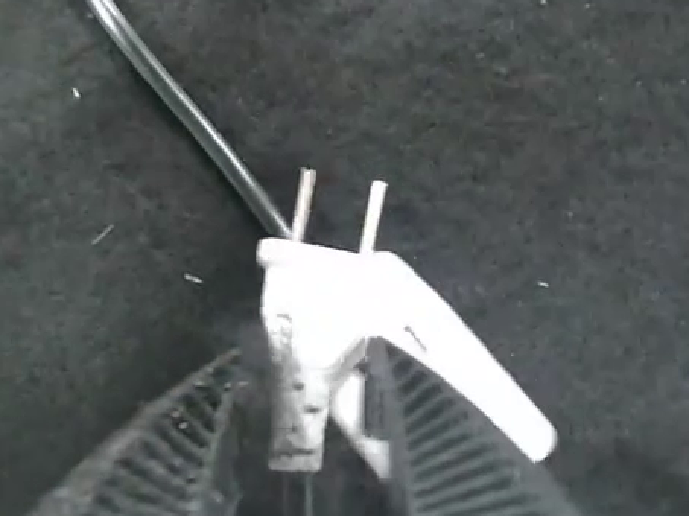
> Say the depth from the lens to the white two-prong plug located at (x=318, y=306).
12.6 centimeters.
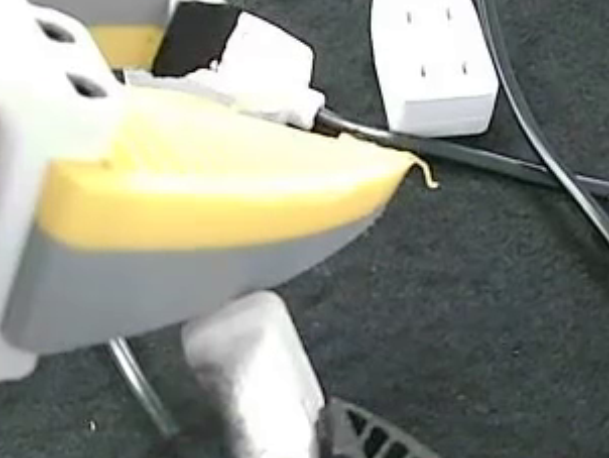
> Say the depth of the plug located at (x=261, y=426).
12.8 centimeters.
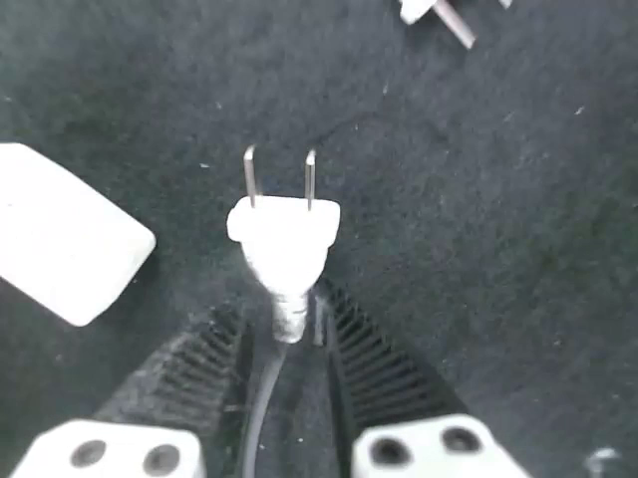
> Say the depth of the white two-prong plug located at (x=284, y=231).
10.0 centimeters.
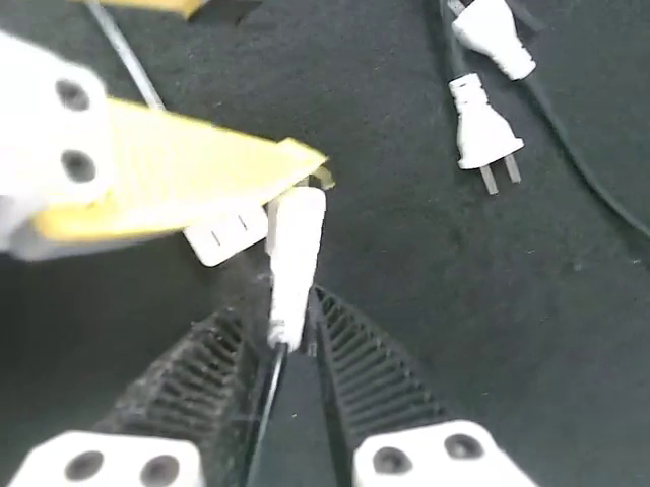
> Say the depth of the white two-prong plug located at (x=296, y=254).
10.6 centimeters.
